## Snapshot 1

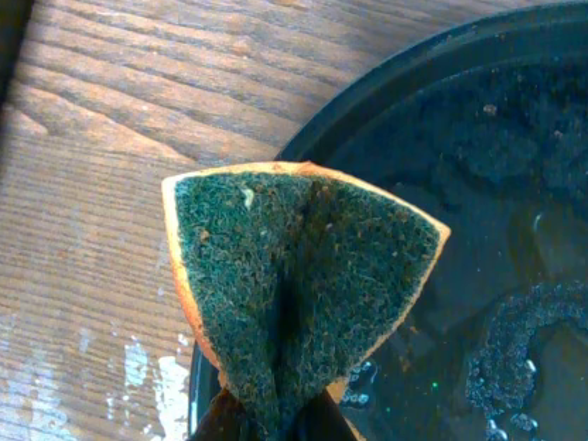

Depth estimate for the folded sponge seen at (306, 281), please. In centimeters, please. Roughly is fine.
8 cm

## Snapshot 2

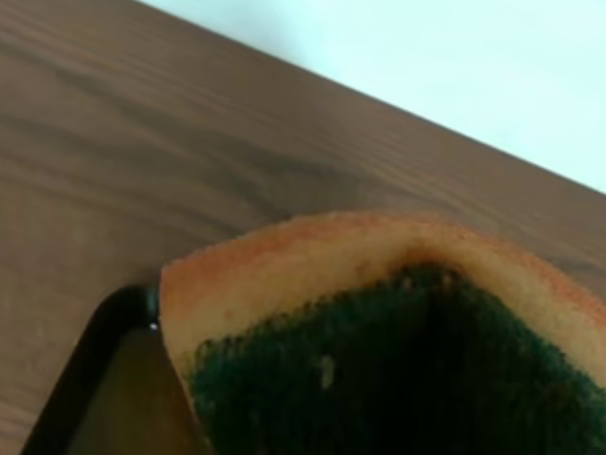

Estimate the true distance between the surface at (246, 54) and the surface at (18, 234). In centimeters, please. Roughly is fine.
19 cm

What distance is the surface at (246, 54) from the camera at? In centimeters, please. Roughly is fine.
46 cm

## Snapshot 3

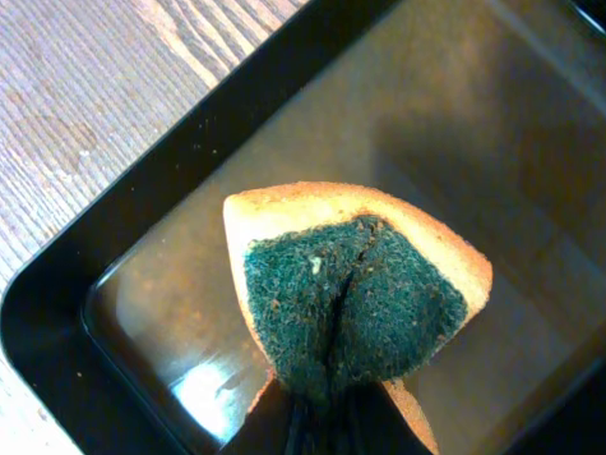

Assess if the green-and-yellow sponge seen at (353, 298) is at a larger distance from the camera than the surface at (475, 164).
No

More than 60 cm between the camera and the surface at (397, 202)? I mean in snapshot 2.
No

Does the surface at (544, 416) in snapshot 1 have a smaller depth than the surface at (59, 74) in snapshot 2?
Yes

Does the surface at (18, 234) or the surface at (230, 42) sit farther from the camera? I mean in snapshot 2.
The surface at (230, 42)

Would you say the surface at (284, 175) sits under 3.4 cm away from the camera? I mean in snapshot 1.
No

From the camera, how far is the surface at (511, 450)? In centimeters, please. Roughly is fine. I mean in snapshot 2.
6 cm

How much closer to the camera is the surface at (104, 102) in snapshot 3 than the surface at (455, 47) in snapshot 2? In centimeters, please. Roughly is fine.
20 cm

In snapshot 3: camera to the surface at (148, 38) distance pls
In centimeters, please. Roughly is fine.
20 cm

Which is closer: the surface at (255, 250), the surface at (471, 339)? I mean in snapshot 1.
The surface at (255, 250)

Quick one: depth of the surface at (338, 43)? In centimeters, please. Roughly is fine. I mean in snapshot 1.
23 cm

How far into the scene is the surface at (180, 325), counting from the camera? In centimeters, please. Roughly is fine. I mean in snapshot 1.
21 cm

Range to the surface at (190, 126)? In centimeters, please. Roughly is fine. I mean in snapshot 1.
23 cm

